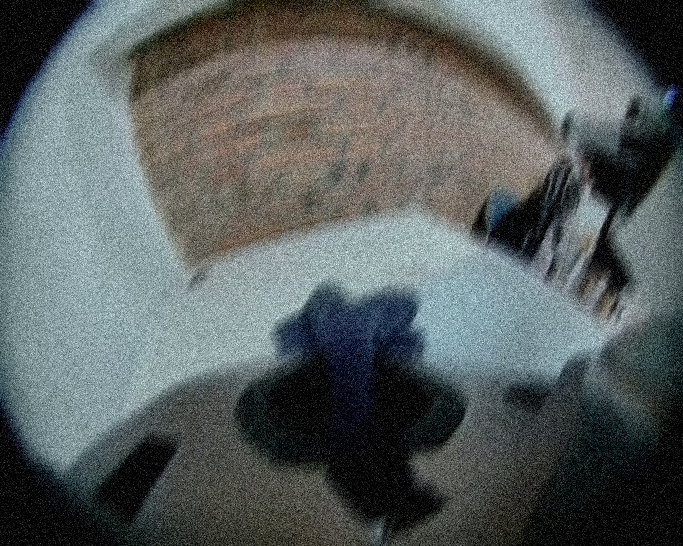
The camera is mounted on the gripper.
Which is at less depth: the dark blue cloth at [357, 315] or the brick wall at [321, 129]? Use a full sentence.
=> Of the dark blue cloth at [357, 315] and the brick wall at [321, 129], the lower depth value goes to the dark blue cloth.
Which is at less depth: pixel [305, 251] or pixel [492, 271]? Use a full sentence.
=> Between pixel [305, 251] and pixel [492, 271], the one closer to the camera is pixel [492, 271].
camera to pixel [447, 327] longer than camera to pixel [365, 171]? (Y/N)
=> N.
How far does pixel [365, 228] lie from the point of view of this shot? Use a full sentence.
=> The camera is separated from pixel [365, 228] by 44.0 centimeters.
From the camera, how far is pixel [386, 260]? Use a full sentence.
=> The camera sees pixel [386, 260] at a depth of 31.1 centimeters.
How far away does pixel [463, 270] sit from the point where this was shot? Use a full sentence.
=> The camera depth at pixel [463, 270] is 26.3 centimeters.
